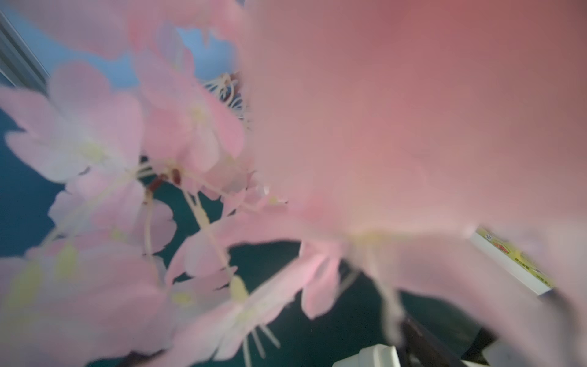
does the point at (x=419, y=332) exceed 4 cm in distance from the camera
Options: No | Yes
Yes
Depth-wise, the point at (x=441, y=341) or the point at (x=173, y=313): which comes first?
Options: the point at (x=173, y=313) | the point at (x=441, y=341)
the point at (x=173, y=313)
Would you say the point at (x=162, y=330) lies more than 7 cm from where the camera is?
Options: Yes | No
Yes
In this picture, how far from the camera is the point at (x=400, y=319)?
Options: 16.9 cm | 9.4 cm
9.4 cm
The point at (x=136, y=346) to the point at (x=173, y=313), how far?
1.6 cm
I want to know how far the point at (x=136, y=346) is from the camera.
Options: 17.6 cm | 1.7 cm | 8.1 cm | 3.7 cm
8.1 cm
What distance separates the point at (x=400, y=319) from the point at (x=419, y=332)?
0.9 cm
